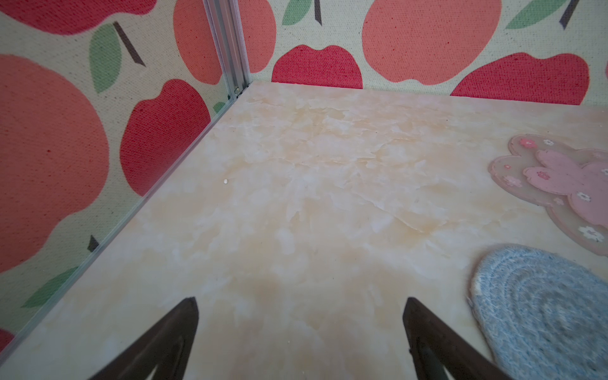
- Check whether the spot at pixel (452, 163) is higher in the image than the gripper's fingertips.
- Yes.
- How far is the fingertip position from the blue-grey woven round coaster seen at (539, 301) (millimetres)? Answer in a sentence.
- The blue-grey woven round coaster seen at (539, 301) sits 175 millimetres from the gripper's fingertips.
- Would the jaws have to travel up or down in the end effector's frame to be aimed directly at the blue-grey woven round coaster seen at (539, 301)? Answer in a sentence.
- For pointing at the blue-grey woven round coaster seen at (539, 301), the required vertical shift in the gripper's own frame is down.
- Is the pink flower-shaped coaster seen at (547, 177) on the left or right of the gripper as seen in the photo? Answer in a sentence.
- To center on the pink flower-shaped coaster seen at (547, 177), the arm must translate right.
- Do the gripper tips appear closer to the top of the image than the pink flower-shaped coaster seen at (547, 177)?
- No.
